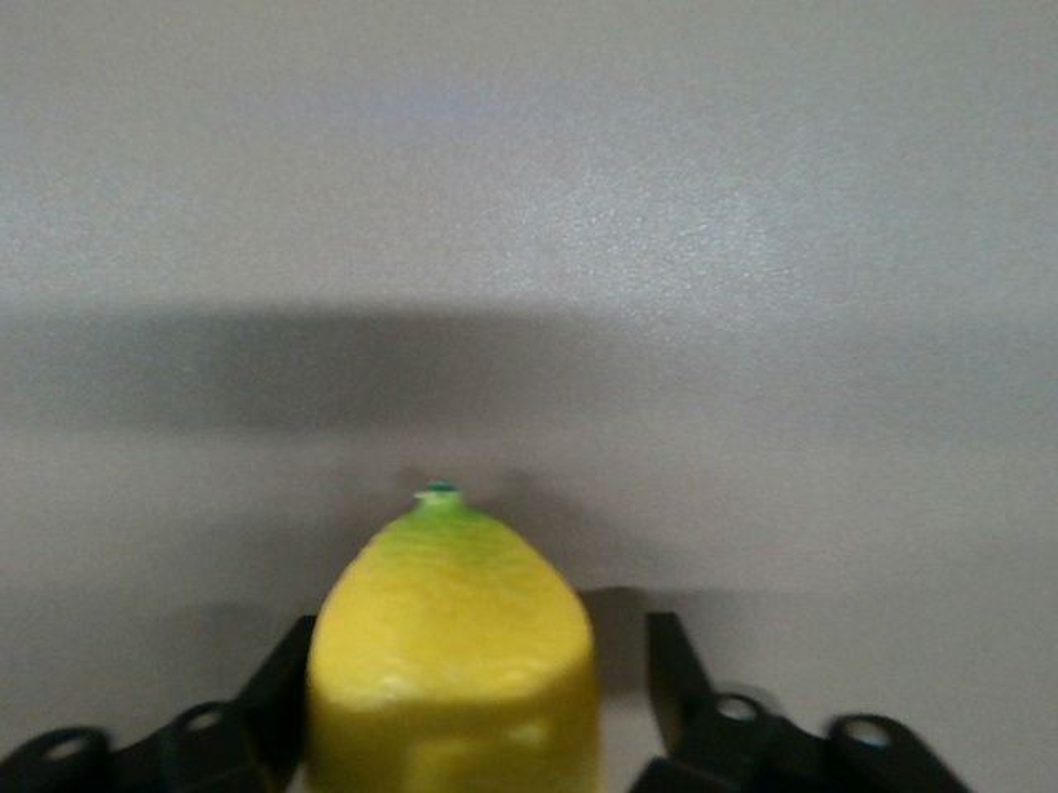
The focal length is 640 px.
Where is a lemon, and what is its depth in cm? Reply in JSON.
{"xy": [453, 651], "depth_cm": 10.8}
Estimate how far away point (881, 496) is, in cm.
16.0
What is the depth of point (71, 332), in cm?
15.0
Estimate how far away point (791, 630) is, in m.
0.16
